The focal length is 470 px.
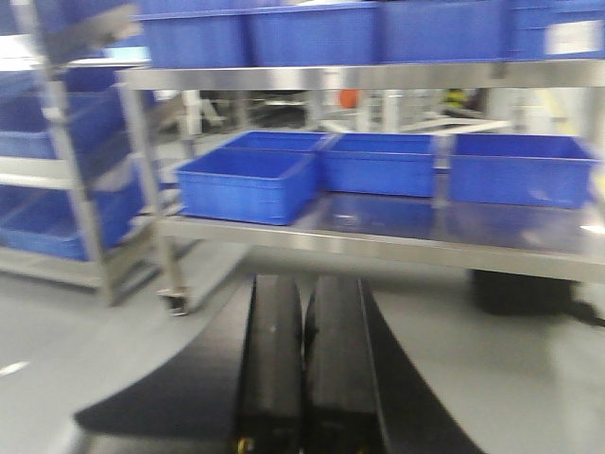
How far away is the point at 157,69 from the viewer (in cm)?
136.2

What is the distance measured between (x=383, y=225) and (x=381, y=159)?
0.326 metres

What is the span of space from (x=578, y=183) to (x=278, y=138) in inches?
41.53

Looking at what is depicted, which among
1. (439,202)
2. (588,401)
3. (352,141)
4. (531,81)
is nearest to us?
(531,81)

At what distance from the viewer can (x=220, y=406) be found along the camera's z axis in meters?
0.067

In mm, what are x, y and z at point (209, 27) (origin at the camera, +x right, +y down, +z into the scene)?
(-237, -493, 1292)

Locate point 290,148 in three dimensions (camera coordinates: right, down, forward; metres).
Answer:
(-0.017, -0.231, 1.876)

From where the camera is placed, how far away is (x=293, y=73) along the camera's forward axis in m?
1.196

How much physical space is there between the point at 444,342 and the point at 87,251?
52.19 inches

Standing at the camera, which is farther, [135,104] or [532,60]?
[135,104]

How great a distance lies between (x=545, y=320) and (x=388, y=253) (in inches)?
25.15

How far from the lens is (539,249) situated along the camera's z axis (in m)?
1.183

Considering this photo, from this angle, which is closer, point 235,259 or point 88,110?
point 88,110

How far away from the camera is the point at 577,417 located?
45.45 inches

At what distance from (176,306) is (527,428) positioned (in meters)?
1.133

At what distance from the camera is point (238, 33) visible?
1271 mm

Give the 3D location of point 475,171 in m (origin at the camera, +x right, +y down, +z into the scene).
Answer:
(0.577, -0.110, 1.502)

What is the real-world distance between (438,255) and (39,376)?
1.235 meters

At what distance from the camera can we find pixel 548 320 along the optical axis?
1.512 meters

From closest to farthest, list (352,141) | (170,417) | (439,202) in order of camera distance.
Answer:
(170,417) < (439,202) < (352,141)

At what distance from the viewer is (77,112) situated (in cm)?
156.3

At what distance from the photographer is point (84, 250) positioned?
179.0 centimetres
